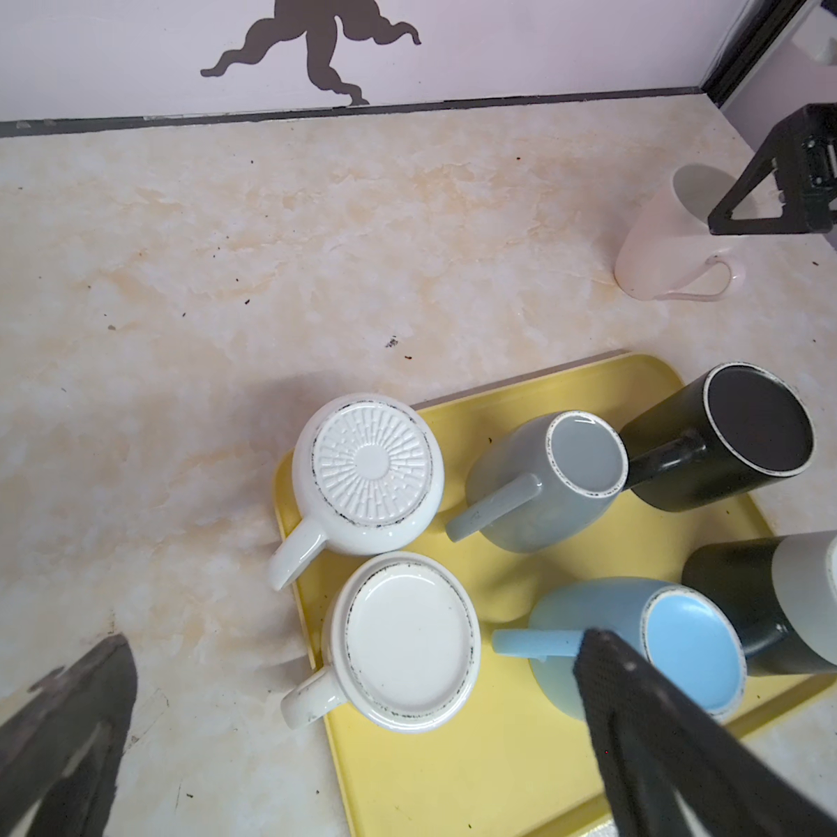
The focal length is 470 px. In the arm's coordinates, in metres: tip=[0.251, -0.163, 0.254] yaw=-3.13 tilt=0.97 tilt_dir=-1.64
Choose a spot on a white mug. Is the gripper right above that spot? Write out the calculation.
White mug: at (400, 640)
Where the gripper would land: (309, 670)
Offset right in the image ≈ 0.045 m
Offset up in the image ≈ 0.012 m
Image right, in the arm's axes = (cos(yaw), sin(yaw)) = (cos(-3.13), sin(-3.13)) = (-1.000, -0.012)
Image up, in the arm's axes = (-sin(yaw), cos(yaw)) = (0.012, -1.000)
Move = offset right × image right + offset up × image up = 0.045 × (-1.000, -0.012) + 0.012 × (0.012, -1.000) = (-0.045, -0.013) m
Goal = tip + move = (0.251, -0.163) + (-0.045, -0.013) = (0.206, -0.176) m
Distance to move = √((-0.045)² + (-0.013)²) = 0.047 m
Lined up (within 0.02 m)? 0.047 ≥ 0.02, so no
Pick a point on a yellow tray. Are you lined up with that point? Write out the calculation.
Yellow tray: at (498, 774)
Where the gripper would land: (309, 670)
Offset right in the image ≈ 0.121 m
Offset up in the image ≈ -0.055 m
Image right, in the arm's axes = (cos(yaw), sin(yaw)) = (cos(-3.13), sin(-3.13)) = (-1.000, -0.012)
Image up, in the arm's axes = (-sin(yaw), cos(yaw)) = (0.012, -1.000)
Move = offset right × image right + offset up × image up = 0.121 × (-1.000, -0.012) + (-0.055) × (0.012, -1.000) = (-0.122, 0.054) m
Goal = tip + move = (0.251, -0.163) + (-0.122, 0.054) = (0.129, -0.109) m
Distance to move = √((-0.122)² + 0.054²) = 0.133 m
Lined up (within 0.02 m)? 0.133 ≥ 0.02, so no
